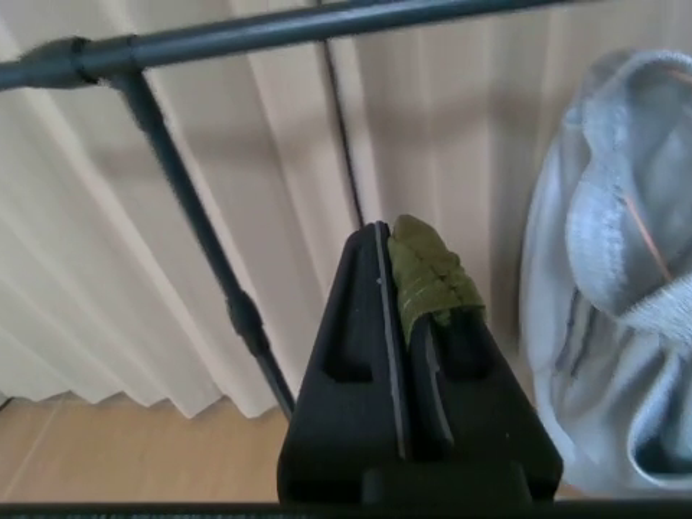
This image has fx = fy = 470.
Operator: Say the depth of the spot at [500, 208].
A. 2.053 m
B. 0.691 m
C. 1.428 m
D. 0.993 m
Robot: B. 0.691 m
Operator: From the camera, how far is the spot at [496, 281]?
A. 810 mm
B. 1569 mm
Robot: A. 810 mm
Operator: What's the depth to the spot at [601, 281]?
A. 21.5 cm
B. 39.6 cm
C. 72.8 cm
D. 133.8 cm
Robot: B. 39.6 cm
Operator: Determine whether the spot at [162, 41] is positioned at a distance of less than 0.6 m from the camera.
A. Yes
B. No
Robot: A. Yes
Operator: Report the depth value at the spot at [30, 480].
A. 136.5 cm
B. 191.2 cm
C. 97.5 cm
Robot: A. 136.5 cm
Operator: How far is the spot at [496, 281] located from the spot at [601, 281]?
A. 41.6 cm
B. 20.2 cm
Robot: A. 41.6 cm
